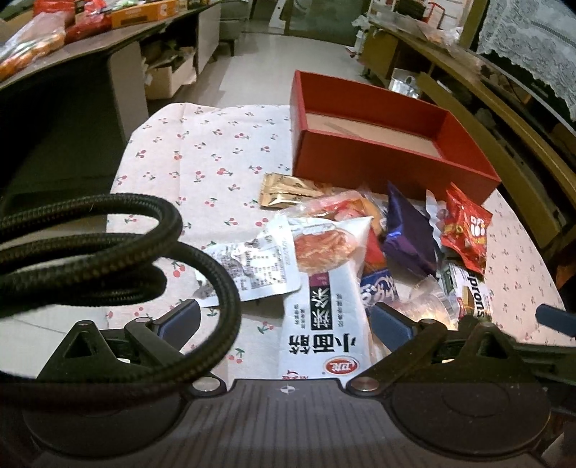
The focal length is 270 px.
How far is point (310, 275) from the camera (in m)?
0.180
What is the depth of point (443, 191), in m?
0.298
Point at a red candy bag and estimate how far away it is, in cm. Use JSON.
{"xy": [468, 220], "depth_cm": 26.1}
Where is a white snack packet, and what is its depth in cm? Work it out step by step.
Pixel: (327, 337)
Endpoints: (283, 300), (361, 300)
Apparent span = 361 − 283 = 78 px
True span ≈ 5.2 cm
Distance from the camera = focal length × true span ÷ apparent span = 270 × 5.2 ÷ 78 = 18.0 cm
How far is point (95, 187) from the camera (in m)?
0.436
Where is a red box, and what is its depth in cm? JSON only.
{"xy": [373, 150], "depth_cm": 25.4}
